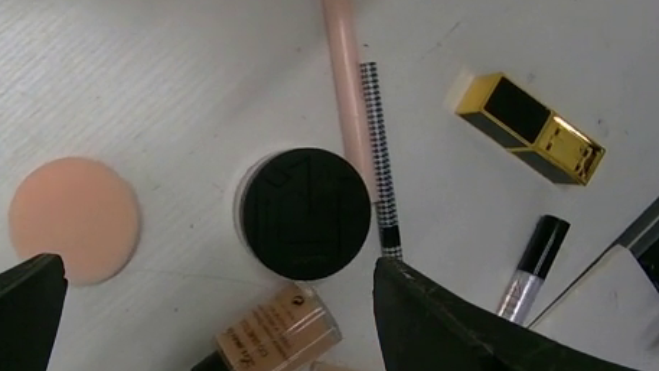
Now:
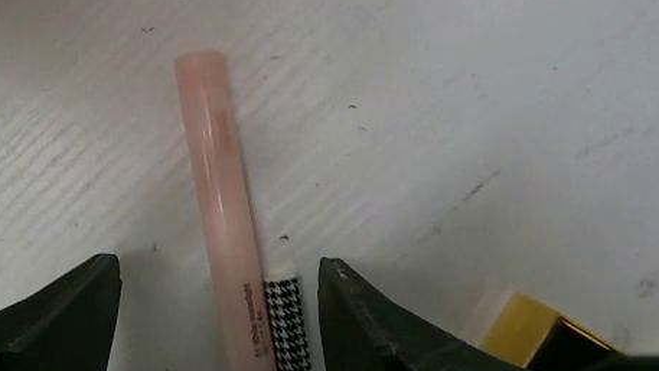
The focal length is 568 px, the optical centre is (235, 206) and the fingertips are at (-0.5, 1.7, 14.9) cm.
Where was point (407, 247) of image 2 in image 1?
[425, 53]
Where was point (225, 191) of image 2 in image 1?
[344, 17]
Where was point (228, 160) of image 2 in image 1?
out of view
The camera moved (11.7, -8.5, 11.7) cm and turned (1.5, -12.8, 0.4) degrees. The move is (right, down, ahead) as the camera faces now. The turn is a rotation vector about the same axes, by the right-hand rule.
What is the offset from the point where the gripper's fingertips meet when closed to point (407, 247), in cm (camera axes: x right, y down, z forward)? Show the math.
In image 1: (425, 53)
Lens distortion: small
With the camera's turn undone = (425, 53) rotated by (-1.5, 12.8, -0.4) degrees = (577, 51)
Shift in y = 51 − 247 = -196 px
Pixels from centre = 51 − 206 = -155 px
Depth = (focal length × move down − pixels from centre × move ahead) / shift = (568 × (-8.5) − (-155) × 11.7) / (-196) = (-4828 − (-1813.5)) / (-196) = -3014.5 / (-196) = 15.4 cm
Right of the camera = (x − centre x) × depth / focal length = (407 − 235) × 15.4 / 568 = 4.7 cm
Down from the camera = (y − centre y) × depth / focal length = (247 − 206) × 15.4 / 568 = 1.1 cm
Offset = (right, down, depth) − fingertips = (4.7, 1.1, 15.4) − (-0.5, 1.7, 14.9) = (5.2, -0.6, 0.5) cm
Between the fingers? no
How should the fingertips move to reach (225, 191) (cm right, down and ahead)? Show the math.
In image 1: (344, 17)
Lens distortion: small
With the camera's turn undone = (344, 17) rotated by (-1.5, 12.8, -0.4) degrees = (481, 19)
Shift in x = 481 − 225 = 256 px
Pixels from centre = 481 − 235 = 246 px
Depth = (focal length × move right − pixels from centre × move ahead) / shift = (568 × 11.7 − 246 × 11.7) / 256 = (6645.6 − 2878.2) / 256 = 3767.4 / 256 = 14.7 cm
Right of the camera = (x − centre x) × depth / focal length = (225 − 235) × 14.7 / 568 = -0.3 cm
Down from the camera = (y − centre y) × depth / focal length = (191 − 206) × 14.7 / 568 = -0.4 cm
Offset = (right, down, depth) − fingertips = (-0.3, -0.4, 14.7) − (-0.5, 1.7, 14.9) = (0.2, -2.1, -0.2) cm
Between the fingers? maybe
